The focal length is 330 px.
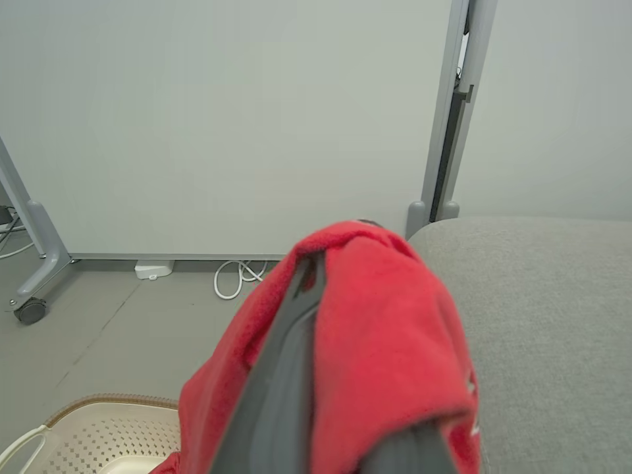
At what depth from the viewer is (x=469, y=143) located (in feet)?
2.18

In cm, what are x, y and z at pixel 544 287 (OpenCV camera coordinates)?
(24.2, 5.4, 32.4)

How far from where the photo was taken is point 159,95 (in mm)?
656

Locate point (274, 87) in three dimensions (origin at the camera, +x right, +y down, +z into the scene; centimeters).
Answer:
(-8.0, -29.2, 63.2)

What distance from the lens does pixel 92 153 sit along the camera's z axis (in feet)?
2.41

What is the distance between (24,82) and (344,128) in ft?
2.16

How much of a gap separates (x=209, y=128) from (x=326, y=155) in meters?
0.25

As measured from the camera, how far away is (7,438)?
0.57 meters

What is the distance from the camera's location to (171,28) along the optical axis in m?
0.59

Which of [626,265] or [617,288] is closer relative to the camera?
[617,288]

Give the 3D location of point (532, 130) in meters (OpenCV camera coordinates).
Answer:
(0.452, -0.222, 0.633)

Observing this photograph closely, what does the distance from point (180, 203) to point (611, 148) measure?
98.4 centimetres

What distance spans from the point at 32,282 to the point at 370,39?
0.96 meters

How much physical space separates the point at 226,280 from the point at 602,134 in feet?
3.13

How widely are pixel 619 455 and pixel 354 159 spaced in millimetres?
613

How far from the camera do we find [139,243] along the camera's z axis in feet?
2.86

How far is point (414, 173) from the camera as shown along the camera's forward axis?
2.334 ft

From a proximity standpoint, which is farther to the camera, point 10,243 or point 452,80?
point 10,243

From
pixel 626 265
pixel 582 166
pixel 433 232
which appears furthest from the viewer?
pixel 582 166

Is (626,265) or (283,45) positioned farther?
(283,45)

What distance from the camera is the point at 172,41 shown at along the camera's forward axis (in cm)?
59.8

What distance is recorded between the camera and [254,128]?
68.0cm

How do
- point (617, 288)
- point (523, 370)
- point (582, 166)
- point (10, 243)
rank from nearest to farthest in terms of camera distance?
1. point (523, 370)
2. point (617, 288)
3. point (582, 166)
4. point (10, 243)
